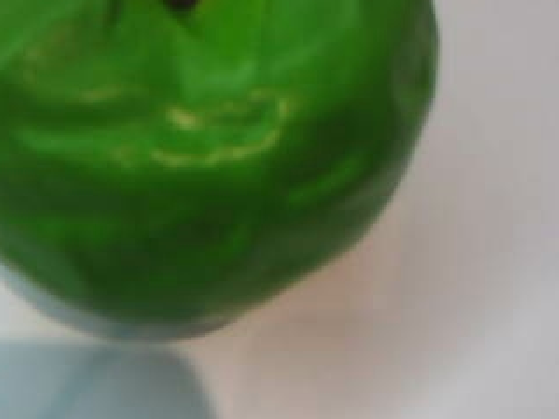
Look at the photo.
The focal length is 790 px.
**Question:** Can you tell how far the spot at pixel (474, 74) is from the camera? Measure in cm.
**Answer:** Approximately 18.2 centimeters.

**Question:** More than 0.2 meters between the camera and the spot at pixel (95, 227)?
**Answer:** No.

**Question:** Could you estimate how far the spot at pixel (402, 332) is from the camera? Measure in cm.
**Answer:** Approximately 15.8 centimeters.

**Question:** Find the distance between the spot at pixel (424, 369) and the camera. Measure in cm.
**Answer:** Approximately 15.6 centimeters.

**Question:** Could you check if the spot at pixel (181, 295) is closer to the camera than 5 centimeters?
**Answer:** No.

